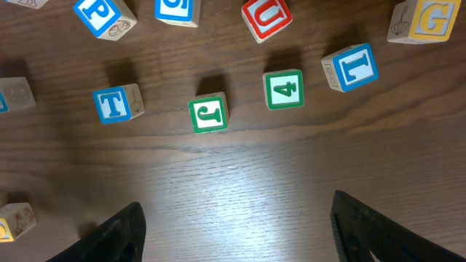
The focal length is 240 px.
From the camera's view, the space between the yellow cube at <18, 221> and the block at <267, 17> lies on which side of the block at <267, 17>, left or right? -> left
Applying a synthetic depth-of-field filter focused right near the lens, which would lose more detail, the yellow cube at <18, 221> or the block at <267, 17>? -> the yellow cube
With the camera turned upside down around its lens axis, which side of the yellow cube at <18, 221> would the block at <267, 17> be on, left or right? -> left
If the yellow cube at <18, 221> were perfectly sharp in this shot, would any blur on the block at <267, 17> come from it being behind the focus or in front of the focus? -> in front of the focus
